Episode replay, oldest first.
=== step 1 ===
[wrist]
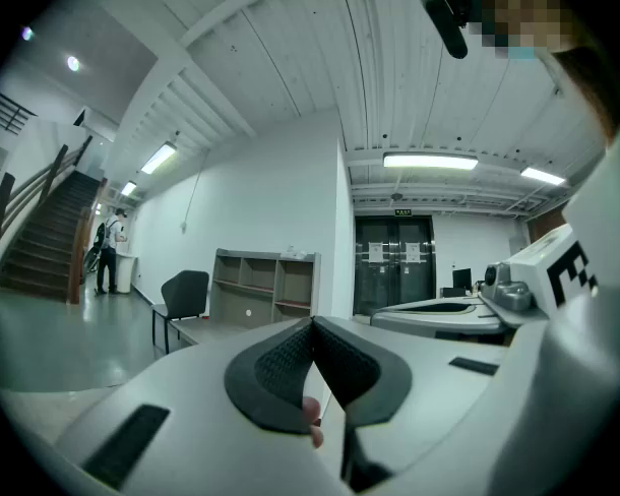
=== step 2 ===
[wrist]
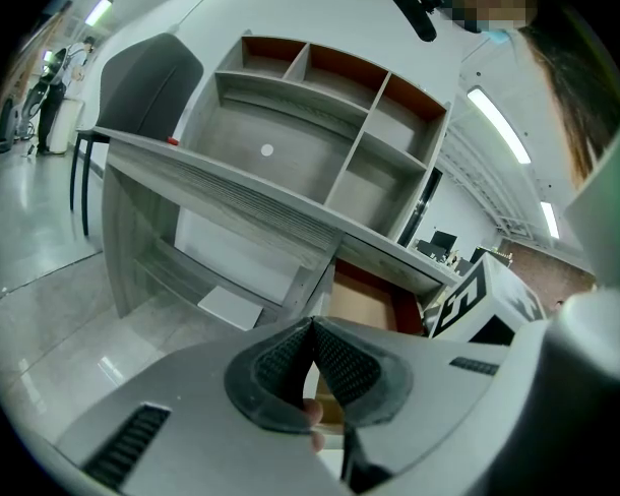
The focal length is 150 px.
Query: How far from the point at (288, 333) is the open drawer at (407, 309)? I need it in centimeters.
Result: about 26 cm
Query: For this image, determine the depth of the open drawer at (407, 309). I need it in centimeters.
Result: about 25 cm
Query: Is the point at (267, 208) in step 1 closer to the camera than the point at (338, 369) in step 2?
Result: no
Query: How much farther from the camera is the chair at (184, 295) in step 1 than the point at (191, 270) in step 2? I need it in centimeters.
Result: 47 cm
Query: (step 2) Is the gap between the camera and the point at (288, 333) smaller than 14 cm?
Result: yes
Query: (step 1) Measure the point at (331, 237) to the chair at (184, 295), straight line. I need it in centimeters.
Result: about 121 cm
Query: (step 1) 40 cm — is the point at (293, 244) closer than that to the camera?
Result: no
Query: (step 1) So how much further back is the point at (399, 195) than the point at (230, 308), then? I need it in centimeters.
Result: about 106 cm
